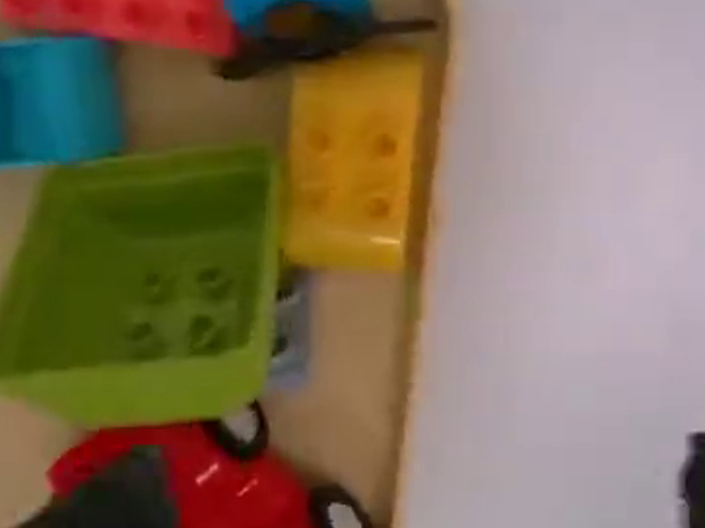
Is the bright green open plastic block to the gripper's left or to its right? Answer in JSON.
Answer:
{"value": "left"}
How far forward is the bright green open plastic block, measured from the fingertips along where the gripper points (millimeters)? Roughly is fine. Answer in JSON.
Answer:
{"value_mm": 92}
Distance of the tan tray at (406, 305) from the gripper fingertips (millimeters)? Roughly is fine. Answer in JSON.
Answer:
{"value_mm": 123}
